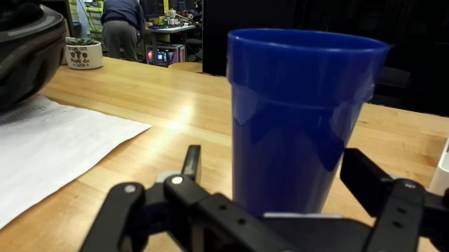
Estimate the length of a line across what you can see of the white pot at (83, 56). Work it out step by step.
True span ≈ 5.7 cm
Opposite edges: (82, 46), (86, 69)
Span in the image = √((86 − 82)² + (69 − 46)²) = 23 px
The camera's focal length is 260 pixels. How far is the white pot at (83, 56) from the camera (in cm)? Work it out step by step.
Distance from the camera = focal length × true span / span in the image = 260 × 5.7 / 23 = 64.4 cm
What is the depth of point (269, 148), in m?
0.13
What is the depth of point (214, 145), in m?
0.34
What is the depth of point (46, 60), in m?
0.35
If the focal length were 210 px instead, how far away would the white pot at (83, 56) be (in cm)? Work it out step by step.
Distance from the camera = focal length × true span / span in the image = 210 × 5.7 / 23 = 52.0 cm
